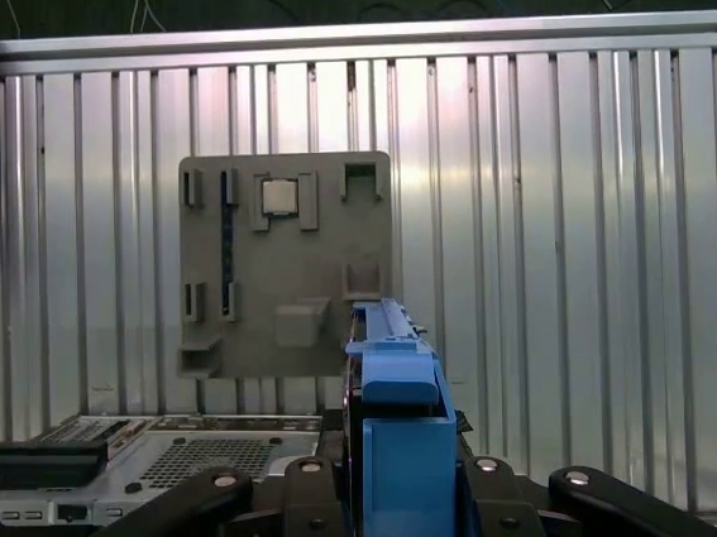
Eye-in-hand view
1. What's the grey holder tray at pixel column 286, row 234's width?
My estimate is 20cm.
